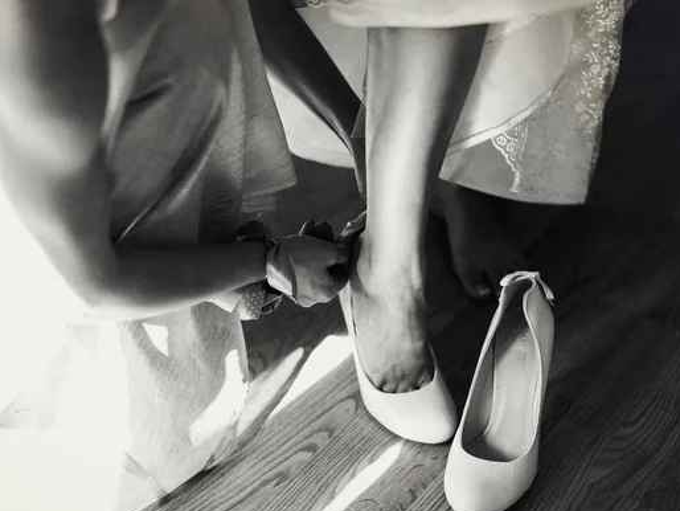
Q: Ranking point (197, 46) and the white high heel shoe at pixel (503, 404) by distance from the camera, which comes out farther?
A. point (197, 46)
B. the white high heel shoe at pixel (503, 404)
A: B
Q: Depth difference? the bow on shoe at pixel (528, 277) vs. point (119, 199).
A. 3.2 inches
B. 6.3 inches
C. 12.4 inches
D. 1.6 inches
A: B
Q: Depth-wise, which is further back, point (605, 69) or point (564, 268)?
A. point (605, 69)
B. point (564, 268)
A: B
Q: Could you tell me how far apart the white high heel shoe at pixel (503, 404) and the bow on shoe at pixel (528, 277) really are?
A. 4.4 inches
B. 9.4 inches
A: A
